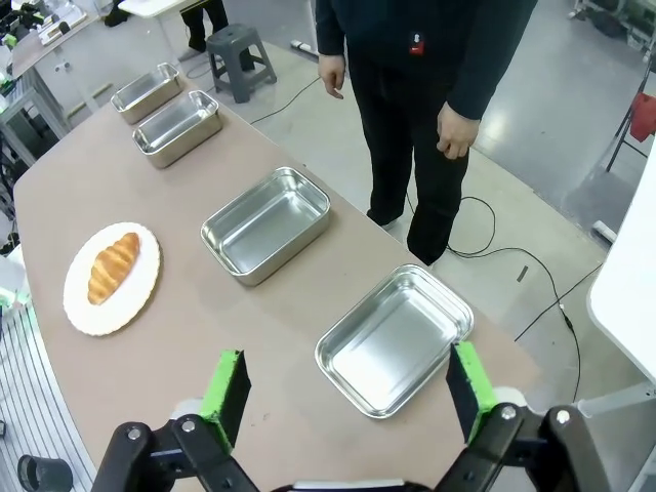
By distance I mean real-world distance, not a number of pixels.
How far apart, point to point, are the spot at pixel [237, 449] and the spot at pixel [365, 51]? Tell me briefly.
79.2 centimetres or so.

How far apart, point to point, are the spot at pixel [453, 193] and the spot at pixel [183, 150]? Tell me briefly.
76.9 centimetres or so.

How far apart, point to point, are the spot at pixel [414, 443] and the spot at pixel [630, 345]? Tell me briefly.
38.0 centimetres or so.

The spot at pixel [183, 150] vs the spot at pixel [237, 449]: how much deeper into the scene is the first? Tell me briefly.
Estimated 27.4 centimetres.

